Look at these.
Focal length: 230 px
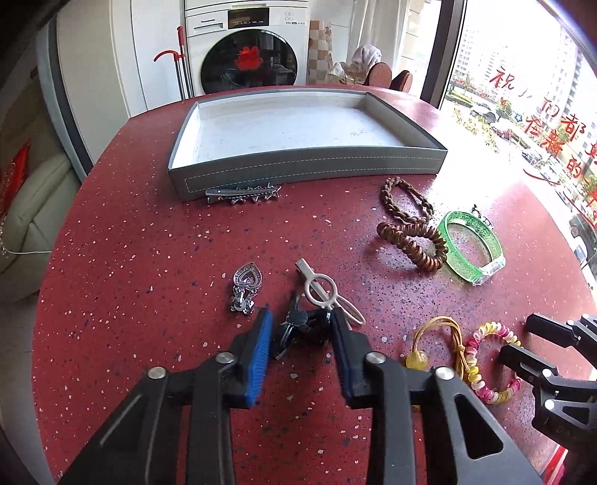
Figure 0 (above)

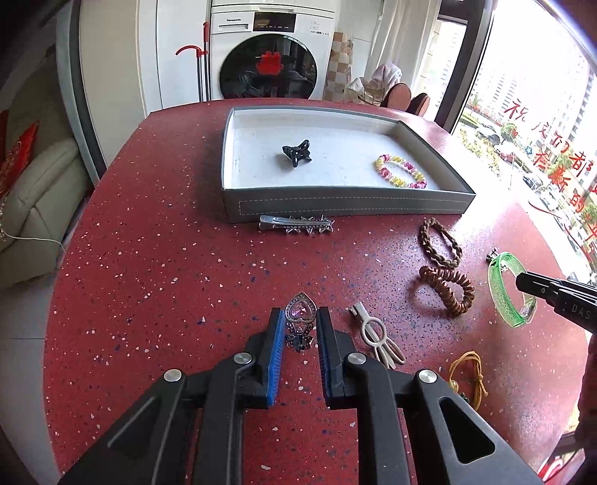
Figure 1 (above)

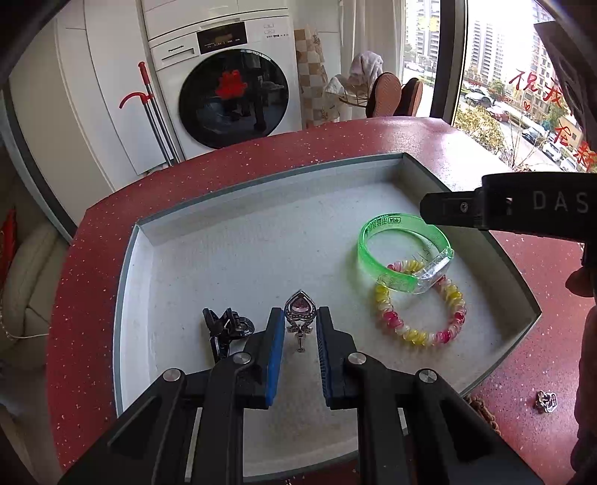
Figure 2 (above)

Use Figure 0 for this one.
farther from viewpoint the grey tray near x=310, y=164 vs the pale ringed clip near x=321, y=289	the grey tray
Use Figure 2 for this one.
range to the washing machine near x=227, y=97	30.7 in
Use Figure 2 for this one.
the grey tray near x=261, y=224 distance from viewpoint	8.0 in
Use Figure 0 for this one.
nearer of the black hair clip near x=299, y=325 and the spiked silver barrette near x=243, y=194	the black hair clip
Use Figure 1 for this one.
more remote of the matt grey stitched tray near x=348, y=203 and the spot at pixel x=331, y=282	the matt grey stitched tray near x=348, y=203
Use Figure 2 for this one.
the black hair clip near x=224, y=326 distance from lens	5.2 in
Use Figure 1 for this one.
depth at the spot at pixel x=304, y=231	7.6 in
